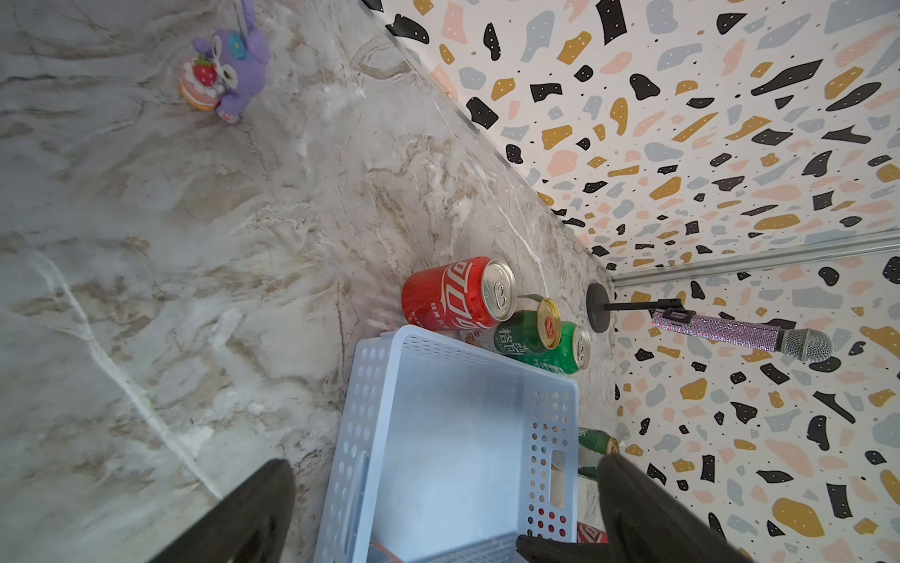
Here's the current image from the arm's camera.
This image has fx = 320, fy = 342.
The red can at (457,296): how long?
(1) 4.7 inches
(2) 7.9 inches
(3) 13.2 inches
(1) 4.7 inches
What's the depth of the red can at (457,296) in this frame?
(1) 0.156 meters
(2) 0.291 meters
(2) 0.291 meters
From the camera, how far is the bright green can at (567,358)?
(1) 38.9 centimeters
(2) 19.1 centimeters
(1) 38.9 centimeters
